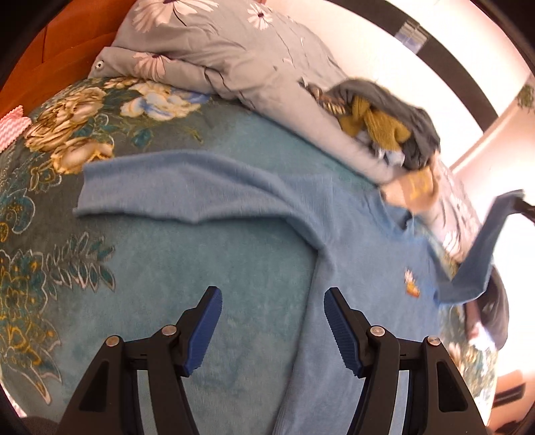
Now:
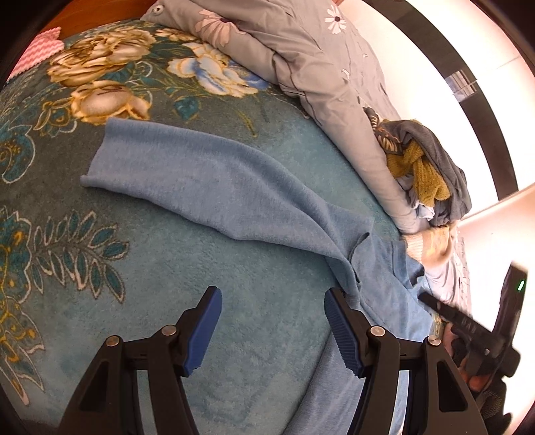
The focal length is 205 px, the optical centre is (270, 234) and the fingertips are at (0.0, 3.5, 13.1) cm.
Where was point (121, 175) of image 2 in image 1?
[101, 201]
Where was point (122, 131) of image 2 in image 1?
[96, 170]
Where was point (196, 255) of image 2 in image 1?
[164, 243]
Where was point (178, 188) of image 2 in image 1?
[142, 198]
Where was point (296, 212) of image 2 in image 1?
[244, 190]
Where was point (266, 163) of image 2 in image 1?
[211, 158]
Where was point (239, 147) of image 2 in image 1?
[186, 153]
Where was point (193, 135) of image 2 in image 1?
[148, 156]
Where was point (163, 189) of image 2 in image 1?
[131, 201]
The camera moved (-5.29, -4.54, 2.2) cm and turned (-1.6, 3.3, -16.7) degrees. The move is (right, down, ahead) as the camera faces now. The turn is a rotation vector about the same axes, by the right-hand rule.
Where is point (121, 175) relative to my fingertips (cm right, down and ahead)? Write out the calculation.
In image 1: (101, 201)
Lens distortion: too large to triangulate
Depth by eye: about 12.8 cm
Right of the camera: about -12.0 cm
Down from the camera: about -4.7 cm
From the fingertips = (right, down, depth) - fingertips = (-12.0, -4.7, 12.8) - (0.0, 3.5, 13.1) = (-12.0, -8.2, -0.3) cm
Between the fingers? no
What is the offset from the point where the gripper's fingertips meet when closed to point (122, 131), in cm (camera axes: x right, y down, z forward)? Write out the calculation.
In image 1: (96, 170)
Lens distortion: too large to triangulate
Depth by eye: about 13.4 cm
Right of the camera: about -13.6 cm
Down from the camera: about -9.5 cm
From the fingertips = (right, down, depth) - fingertips = (-13.6, -9.5, 13.4) - (0.0, 3.5, 13.1) = (-13.6, -13.0, 0.3) cm
Between the fingers? no
